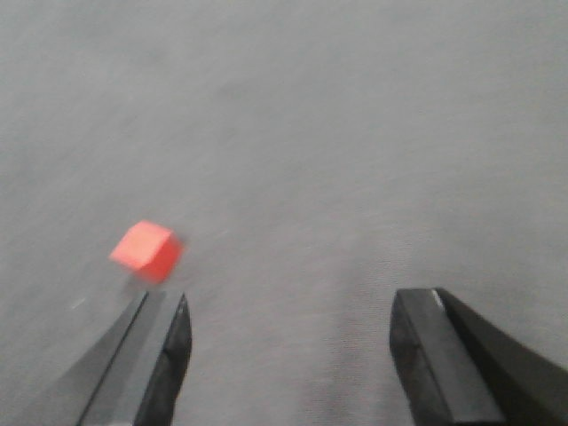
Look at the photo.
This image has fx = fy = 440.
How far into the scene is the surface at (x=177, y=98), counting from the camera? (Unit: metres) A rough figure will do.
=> The depth is 0.53 metres.
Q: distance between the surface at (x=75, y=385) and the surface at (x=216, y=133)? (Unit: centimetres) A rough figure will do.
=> Approximately 42 centimetres.
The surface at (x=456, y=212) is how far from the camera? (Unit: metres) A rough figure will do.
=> Maybe 0.38 metres.
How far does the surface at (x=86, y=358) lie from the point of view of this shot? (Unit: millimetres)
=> It's roughly 89 millimetres from the lens.
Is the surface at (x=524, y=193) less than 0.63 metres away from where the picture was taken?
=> yes
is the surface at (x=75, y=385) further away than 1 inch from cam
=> yes
